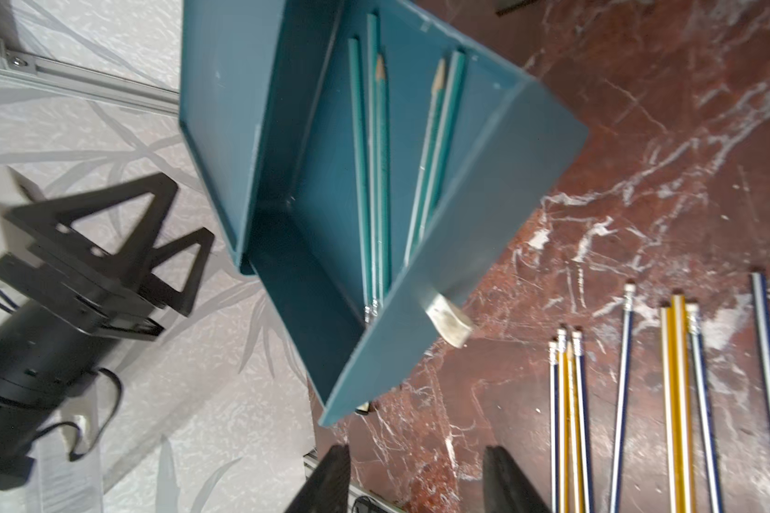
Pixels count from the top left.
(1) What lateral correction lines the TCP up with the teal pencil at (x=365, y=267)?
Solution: The lateral shift required before the jaws line up with the teal pencil at (x=365, y=267) is 3.8 centimeters left.
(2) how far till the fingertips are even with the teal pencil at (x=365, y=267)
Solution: The teal pencil at (x=365, y=267) lies ahead of the gripper tips, along the gripper axis, by 14.4 centimeters.
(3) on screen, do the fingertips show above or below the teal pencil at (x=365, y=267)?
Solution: The fingertips appear below the teal pencil at (x=365, y=267) in the picture.
